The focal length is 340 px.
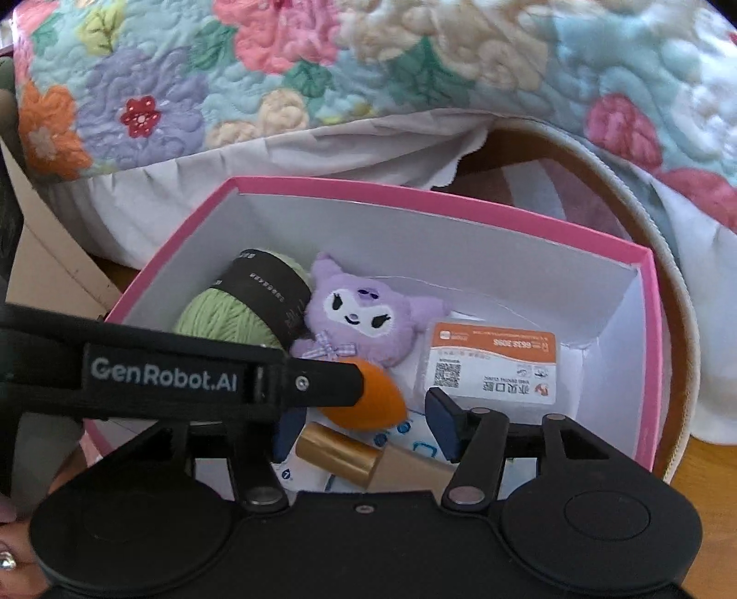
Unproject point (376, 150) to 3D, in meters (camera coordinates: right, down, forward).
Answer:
(0.010, -0.134, 0.250)

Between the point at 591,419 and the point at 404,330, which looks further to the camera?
the point at 404,330

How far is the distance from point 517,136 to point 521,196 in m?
0.07

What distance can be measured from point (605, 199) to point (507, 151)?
89 millimetres

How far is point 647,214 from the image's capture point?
123mm

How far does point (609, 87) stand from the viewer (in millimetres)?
93

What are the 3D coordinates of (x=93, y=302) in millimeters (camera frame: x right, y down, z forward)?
(-333, -21, 326)

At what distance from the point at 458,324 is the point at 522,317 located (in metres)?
0.04

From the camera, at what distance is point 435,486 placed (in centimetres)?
14.9

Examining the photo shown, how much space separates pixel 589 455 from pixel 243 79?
32.5 cm

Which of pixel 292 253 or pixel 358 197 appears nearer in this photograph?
pixel 358 197

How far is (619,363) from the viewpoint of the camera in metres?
0.14

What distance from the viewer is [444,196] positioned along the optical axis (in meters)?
0.17

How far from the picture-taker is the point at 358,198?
0.646 ft

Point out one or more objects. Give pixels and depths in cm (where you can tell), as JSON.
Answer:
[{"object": "gold tube", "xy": [336, 449], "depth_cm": 17.4}, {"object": "floral quilt", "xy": [322, 55], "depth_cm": 18.2}, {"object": "sponge", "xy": [373, 406]}, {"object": "box", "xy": [414, 194], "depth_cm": 17.5}]

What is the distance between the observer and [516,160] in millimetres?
214

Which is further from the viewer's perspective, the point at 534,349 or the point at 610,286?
the point at 534,349

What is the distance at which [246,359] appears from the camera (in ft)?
0.23
